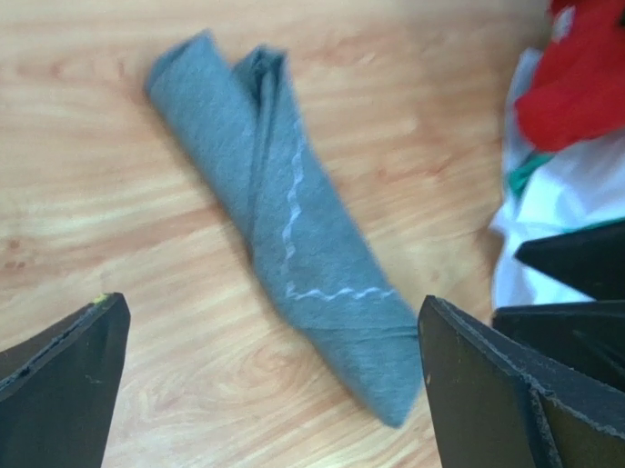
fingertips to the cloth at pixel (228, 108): 22.2 cm.
